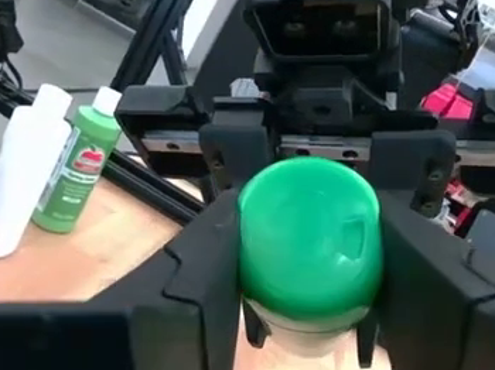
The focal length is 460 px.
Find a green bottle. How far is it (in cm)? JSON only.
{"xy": [92, 137], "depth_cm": 45.9}
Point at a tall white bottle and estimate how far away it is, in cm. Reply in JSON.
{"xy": [36, 134], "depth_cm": 38.0}
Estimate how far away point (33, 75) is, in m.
2.86
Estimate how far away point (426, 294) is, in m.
0.07
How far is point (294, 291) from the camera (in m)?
0.09
